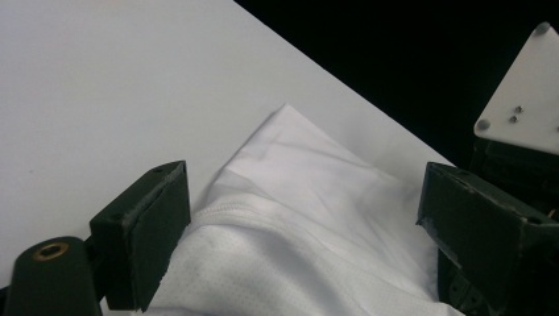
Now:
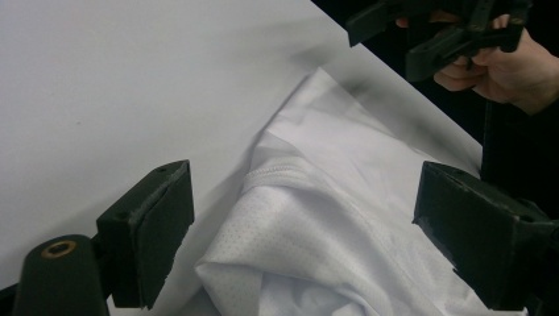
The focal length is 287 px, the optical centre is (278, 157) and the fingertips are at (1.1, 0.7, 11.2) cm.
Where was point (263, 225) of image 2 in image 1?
[203, 265]
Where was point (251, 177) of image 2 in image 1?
[198, 216]
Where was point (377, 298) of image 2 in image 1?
out of view
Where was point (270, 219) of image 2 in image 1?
[212, 258]
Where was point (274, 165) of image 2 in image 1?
[223, 203]
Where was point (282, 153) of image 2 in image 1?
[236, 190]
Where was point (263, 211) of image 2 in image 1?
[204, 250]
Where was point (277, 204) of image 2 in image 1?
[221, 243]
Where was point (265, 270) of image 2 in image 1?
[204, 312]
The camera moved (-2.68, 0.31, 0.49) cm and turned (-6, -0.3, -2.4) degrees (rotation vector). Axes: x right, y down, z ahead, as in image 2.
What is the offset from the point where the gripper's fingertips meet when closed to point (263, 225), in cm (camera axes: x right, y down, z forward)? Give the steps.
In image 1: (203, 265)
Lens distortion: small
Without the rotation = (203, 265) rotated by (6, 0.3, 2.4) degrees = (203, 229)
Parallax in x = 203 - 263 = -60 px
Pixels from centre = 203 - 278 = -75 px
Depth = (focal length * move right - pixels from centre * move ahead) / parallax = (287 * (-2.68) - (-75) * 0.49) / (-60) = (-769.16 - (-36.75)) / (-60) = -732.41 / (-60) = 12.2 cm
Right of the camera = (x - centre x) * depth / focal length = (263 - 278) * 12.2 / 287 = -0.6 cm
Down from the camera = (y - centre y) * depth / focal length = (225 - 157) * 12.2 / 287 = 2.9 cm
From the fingertips = (right, down, depth) - fingertips = (-0.6, 2.9, 12.2) - (1.1, 0.7, 11.2) = (-1.7, 2.2, 1.0) cm
Between the fingers? no
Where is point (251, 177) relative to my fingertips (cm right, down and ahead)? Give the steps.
In image 1: (198, 216)
Lens distortion: small
Without the rotation = (198, 216) rotated by (6, 0.3, 2.4) degrees = (199, 182)
Parallax in x = 199 - 251 = -52 px
Pixels from centre = 199 - 278 = -79 px
Depth = (focal length * move right - pixels from centre * move ahead) / parallax = (287 * (-2.68) - (-79) * 0.49) / (-52) = (-769.16 - (-38.71)) / (-52) = -730.45 / (-52) = 14.0 cm
Right of the camera = (x - centre x) * depth / focal length = (251 - 278) * 14.0 / 287 = -1.3 cm
Down from the camera = (y - centre y) * depth / focal length = (177 - 157) * 14.0 / 287 = 1.0 cm
From the fingertips = (right, down, depth) - fingertips = (-1.3, 1.0, 14.0) - (1.1, 0.7, 11.2) = (-2.4, 0.3, 2.8) cm
Between the fingers? no
